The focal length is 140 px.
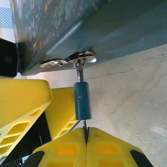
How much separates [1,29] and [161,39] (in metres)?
0.702

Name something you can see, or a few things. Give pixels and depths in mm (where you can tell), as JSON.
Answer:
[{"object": "box", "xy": [131, 28]}, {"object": "metal hasp", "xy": [68, 59], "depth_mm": 96}, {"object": "key", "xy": [85, 125]}, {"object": "small blue padlock", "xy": [82, 101], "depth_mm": 89}]

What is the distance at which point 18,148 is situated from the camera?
132 mm

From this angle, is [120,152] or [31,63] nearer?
[120,152]

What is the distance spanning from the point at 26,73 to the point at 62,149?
0.293 ft

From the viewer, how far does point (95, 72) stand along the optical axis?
0.519 ft

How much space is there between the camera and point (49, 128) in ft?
0.464

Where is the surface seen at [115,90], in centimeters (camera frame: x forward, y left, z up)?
(13.3, -3.1, -0.7)

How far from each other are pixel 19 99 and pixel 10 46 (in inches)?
4.19

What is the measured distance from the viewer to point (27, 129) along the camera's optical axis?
0.299 ft

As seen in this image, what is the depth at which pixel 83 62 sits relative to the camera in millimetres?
96

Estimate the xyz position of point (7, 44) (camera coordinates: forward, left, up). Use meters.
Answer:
(0.155, 0.087, 0.044)

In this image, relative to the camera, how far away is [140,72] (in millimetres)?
106

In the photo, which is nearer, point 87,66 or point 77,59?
point 77,59

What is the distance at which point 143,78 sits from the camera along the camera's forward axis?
0.105 meters

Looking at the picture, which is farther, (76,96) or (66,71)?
(66,71)

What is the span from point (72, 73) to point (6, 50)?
9.2cm

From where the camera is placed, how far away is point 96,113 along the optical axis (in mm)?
166
